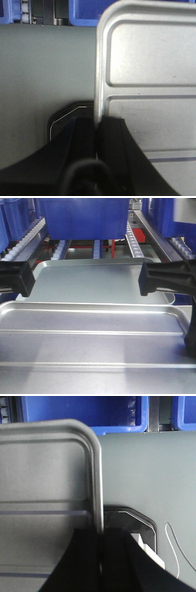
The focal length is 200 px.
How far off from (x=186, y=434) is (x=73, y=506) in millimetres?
1079

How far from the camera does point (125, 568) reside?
82 mm

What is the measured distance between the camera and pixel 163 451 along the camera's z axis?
101.0 cm

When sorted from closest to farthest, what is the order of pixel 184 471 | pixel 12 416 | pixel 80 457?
pixel 80 457 → pixel 12 416 → pixel 184 471

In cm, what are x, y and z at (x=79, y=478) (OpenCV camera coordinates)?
(-1.0, -0.8, 11.0)

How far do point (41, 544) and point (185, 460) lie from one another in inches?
41.33

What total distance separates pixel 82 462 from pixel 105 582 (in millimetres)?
60

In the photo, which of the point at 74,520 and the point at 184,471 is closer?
the point at 74,520

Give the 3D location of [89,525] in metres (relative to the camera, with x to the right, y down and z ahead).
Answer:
(-0.005, 0.018, 0.114)

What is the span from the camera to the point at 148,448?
3.340ft

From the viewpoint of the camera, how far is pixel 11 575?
0.12 meters

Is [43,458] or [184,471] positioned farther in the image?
[184,471]

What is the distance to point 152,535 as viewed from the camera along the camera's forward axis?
982 millimetres

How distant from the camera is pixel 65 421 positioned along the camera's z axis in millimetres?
110

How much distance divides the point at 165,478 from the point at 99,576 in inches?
34.02

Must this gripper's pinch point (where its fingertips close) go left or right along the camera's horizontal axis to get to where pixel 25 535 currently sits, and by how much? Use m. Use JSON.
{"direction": "left", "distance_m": 0.043}

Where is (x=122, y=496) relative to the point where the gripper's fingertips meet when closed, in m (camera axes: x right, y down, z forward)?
(0.115, -0.015, 0.834)

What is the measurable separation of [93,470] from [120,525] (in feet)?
3.44

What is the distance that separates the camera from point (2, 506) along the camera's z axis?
0.385 feet

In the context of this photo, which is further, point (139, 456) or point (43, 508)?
point (139, 456)

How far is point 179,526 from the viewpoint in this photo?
886 millimetres

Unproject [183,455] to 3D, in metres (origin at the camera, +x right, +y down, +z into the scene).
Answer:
(0.440, -0.198, 1.031)

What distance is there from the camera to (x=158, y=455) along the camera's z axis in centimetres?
97.6

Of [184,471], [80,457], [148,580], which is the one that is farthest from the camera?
[184,471]

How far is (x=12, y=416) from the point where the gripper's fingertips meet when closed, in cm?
71.8

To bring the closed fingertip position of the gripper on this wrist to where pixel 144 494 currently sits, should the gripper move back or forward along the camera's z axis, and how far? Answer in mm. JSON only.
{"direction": "forward", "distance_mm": 773}
